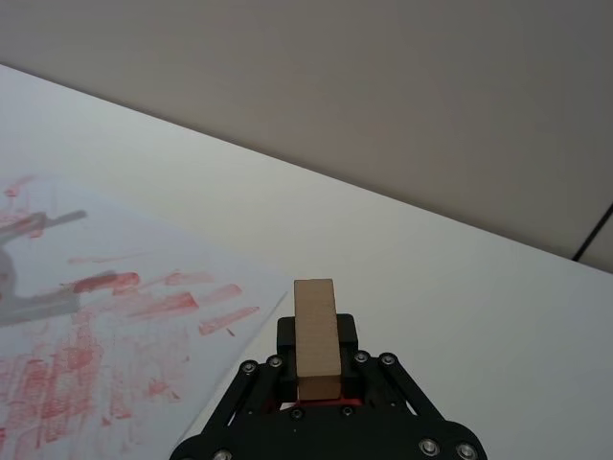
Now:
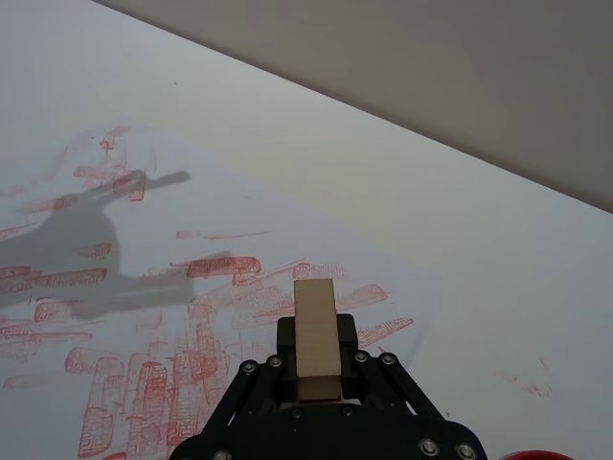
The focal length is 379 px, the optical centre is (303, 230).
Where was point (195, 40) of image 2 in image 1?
[104, 97]
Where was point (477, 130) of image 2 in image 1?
[333, 156]
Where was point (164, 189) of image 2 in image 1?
[61, 226]
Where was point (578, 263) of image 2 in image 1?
[402, 252]
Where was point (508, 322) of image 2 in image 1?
[339, 302]
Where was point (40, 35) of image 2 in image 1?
out of view
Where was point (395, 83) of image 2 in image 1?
[266, 124]
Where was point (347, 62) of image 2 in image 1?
[228, 109]
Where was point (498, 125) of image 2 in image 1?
[346, 151]
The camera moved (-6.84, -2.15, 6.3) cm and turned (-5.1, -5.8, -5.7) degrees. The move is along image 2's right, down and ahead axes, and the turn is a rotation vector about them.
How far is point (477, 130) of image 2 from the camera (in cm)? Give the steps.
In image 1: (333, 156)
Lens distortion: small
With the camera's turn undone = (333, 156) rotated by (5.1, 5.8, 5.7) degrees = (382, 124)
Parallax in x = 382 - 477 = -95 px
Pixels from centre = 382 - 303 = 79 px
Depth = (focal length × move right - pixels from centre × move ahead) / parallax = (379 × (-6.84) - 79 × 6.3) / (-95) = (-2592.36 - 497.7) / (-95) = -3090.06 / (-95) = 32.5 cm
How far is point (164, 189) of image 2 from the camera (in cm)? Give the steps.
In image 1: (61, 226)
Lens distortion: small
With the camera's turn undone = (61, 226) rotated by (5.1, 5.8, 5.7) degrees = (113, 172)
Parallax in x = 113 - 164 = -51 px
Pixels from centre = 113 - 303 = -190 px
Depth = (focal length × move right - pixels from centre × move ahead) / parallax = (379 × (-6.84) - (-190) × 6.3) / (-51) = (-2592.36 - (-1197)) / (-51) = -1395.36 / (-51) = 27.4 cm
